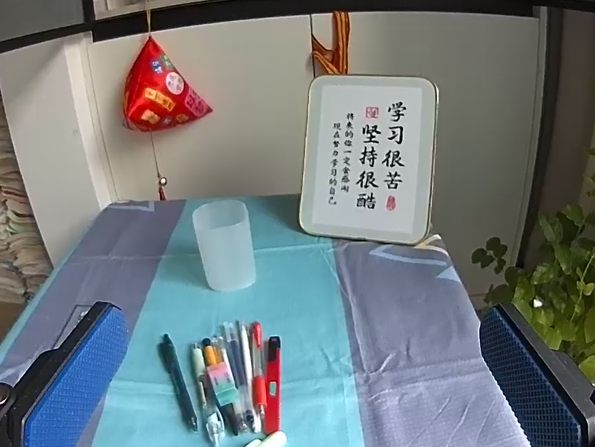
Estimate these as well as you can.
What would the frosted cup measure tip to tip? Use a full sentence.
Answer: Along its longest axis, the frosted cup measures 117 mm.
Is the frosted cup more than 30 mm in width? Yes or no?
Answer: Yes
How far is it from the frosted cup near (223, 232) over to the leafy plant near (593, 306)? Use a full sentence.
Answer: In the real scene, the frosted cup near (223, 232) and the leafy plant near (593, 306) are separated by 601 mm, point to point.
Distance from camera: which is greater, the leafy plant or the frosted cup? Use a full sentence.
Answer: Comparing the frosted cup and the leafy plant, the more distant object is the leafy plant.
